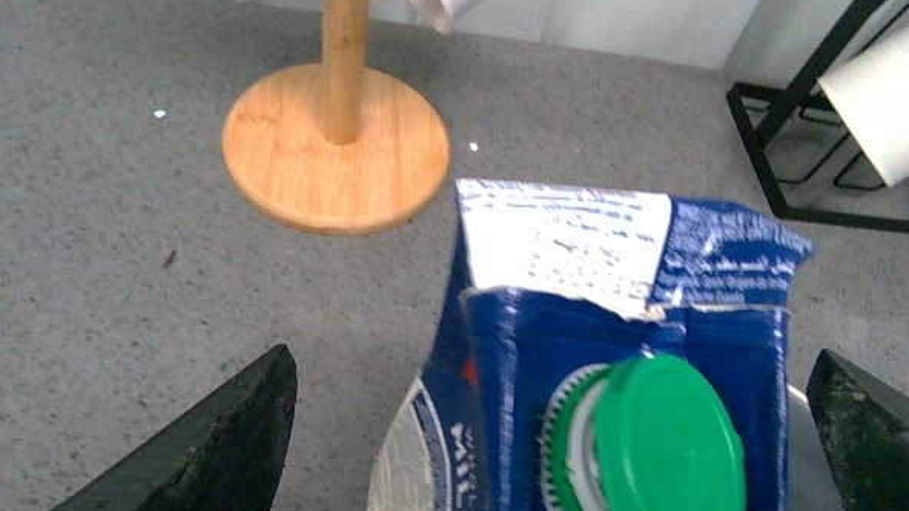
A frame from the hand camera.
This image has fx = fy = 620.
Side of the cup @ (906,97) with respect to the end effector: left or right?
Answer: Relative to the end effector, the cup @ (906,97) falls on the right.
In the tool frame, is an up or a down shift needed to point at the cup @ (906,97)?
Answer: In the gripper's frame, the vertical direction toward the cup @ (906,97) is down.
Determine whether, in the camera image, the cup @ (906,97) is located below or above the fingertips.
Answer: The cup @ (906,97) appears above the fingertips in the camera image.
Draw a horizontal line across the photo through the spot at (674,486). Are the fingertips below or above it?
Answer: The fingertips appear above the spot at (674,486) in the photo.
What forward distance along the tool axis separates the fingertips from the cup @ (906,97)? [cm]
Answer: To be level with the cup @ (906,97), the gripper must still advance 26.1 cm.
